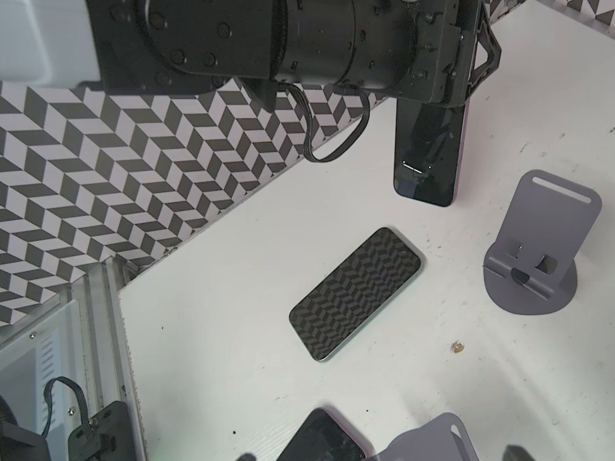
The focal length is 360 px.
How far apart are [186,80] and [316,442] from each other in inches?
11.49

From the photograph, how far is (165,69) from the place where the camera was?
0.176 m

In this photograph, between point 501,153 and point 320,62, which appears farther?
point 501,153

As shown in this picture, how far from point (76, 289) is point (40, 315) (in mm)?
63

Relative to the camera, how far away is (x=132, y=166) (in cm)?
51.0

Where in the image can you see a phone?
(428, 151)

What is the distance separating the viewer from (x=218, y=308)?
45.1 centimetres

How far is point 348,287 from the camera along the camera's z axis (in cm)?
38.7

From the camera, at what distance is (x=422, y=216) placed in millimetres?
404

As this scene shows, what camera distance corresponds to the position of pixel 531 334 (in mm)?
296

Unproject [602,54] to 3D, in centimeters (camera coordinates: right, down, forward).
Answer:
(38.1, -21.2, 44.0)

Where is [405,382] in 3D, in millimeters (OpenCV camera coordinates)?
(94, 134, 317)

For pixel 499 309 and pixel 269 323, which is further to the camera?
pixel 269 323

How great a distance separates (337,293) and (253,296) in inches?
4.36

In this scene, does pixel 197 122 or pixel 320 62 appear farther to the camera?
pixel 197 122

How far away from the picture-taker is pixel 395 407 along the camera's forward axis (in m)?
0.310

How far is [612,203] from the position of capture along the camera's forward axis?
33.1 cm

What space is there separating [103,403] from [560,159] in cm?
60.1
